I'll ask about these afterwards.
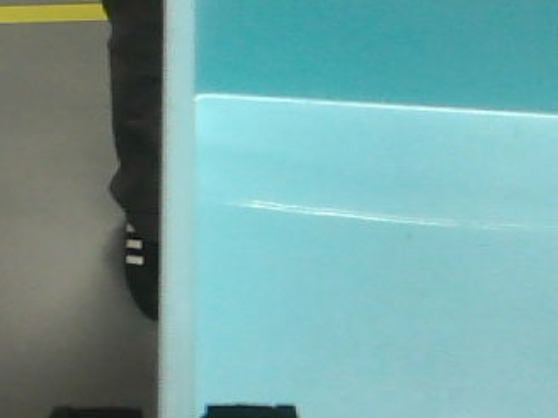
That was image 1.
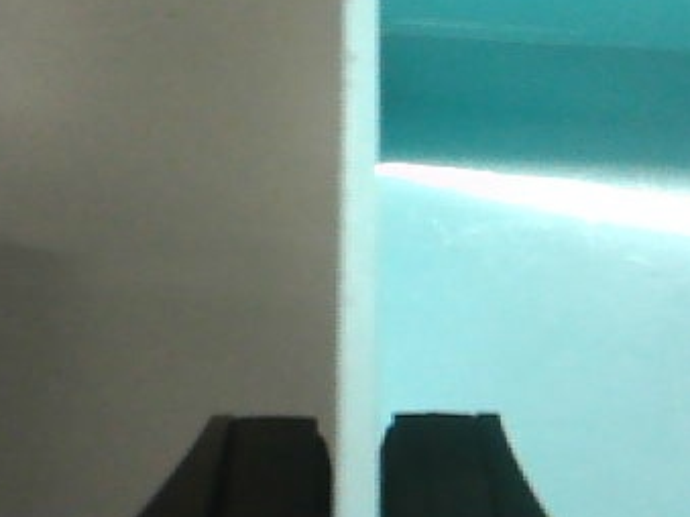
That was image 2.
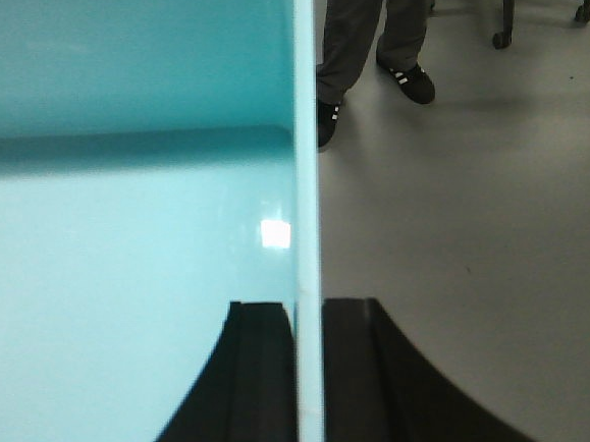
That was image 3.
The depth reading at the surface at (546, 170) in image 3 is 142.1 cm.
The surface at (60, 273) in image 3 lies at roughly 23.0 cm from the camera.
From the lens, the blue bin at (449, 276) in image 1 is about 23.8 cm away.
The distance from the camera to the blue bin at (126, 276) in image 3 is 23.2 cm.
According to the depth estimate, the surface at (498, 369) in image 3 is 114.9 cm from the camera.
